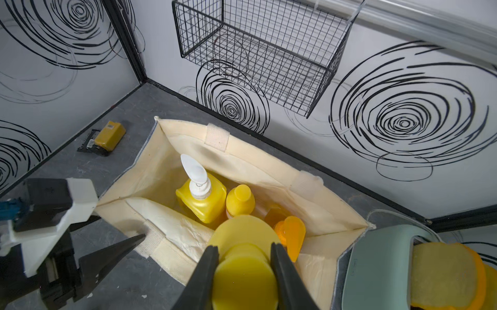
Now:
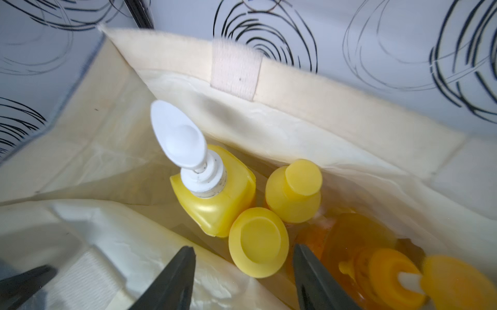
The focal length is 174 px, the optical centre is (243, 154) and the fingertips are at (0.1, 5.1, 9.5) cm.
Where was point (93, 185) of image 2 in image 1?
[140, 191]
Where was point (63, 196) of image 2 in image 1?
[130, 196]
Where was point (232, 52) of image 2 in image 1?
[216, 131]
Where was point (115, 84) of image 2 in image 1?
[157, 141]
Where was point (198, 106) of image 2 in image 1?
[196, 150]
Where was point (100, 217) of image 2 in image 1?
[147, 206]
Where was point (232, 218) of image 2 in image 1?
[213, 210]
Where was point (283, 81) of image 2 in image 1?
[238, 145]
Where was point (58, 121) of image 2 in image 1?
[137, 162]
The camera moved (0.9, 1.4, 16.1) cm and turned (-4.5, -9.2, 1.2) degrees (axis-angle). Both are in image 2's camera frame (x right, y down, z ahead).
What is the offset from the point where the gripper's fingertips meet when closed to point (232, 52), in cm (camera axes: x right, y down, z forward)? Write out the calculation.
In image 1: (216, 131)
Lens distortion: small
With the camera's turn undone = (216, 131) rotated by (4.5, 9.2, -1.2) degrees = (243, 118)
Parallax in y = 118 − 52 = 66 px
Pixels from centre = 118 − 154 = -36 px
Depth = (focal length × move down − pixels from centre × move ahead) ÷ parallax = (174 × 1.4 − (-36) × 16.1) ÷ 66 = (243.6 − (-579.6)) ÷ 66 = 823.2 ÷ 66 = 12.5 cm
Right of the camera ≈ -0.8 cm
Down from the camera ≈ -6.9 cm
From the fingertips = (right, down, depth) − fingertips = (-0.8, -6.9, 12.5) − (0.1, 5.1, 9.5) = (-0.9, -12.0, 3.0) cm
Between the fingers? no
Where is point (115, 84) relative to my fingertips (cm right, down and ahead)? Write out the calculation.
In image 1: (157, 141)
Lens distortion: small
With the camera's turn undone = (157, 141) rotated by (4.5, 9.2, -1.2) degrees = (189, 130)
Parallax in x = 189 − 115 = 74 px
Pixels from centre = 189 − 243 = -54 px
Depth = (focal length × move right − pixels from centre × move ahead) ÷ parallax = (174 × 0.9 − (-54) × 16.1) ÷ 74 = (156.6 − (-869.4)) ÷ 74 = 1026 ÷ 74 = 13.9 cm
Right of the camera ≈ -10.3 cm
Down from the camera ≈ -5.2 cm
From the fingertips = (right, down, depth) − fingertips = (-10.3, -5.2, 13.9) − (0.1, 5.1, 9.5) = (-10.4, -10.3, 4.4) cm
Between the fingers? no
